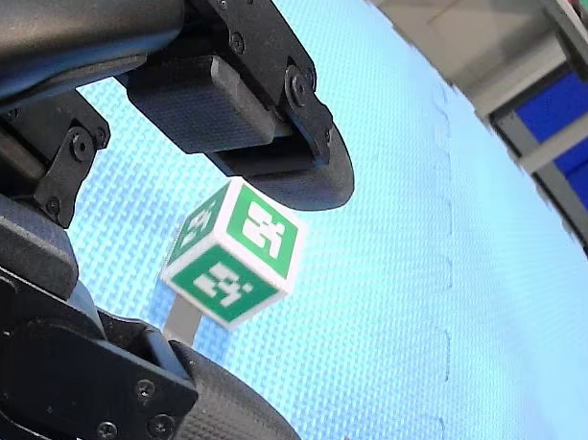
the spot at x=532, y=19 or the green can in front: not in the image
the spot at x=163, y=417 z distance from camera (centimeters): 8.7
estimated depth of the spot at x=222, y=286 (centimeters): 21.1
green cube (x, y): x=234, y=255
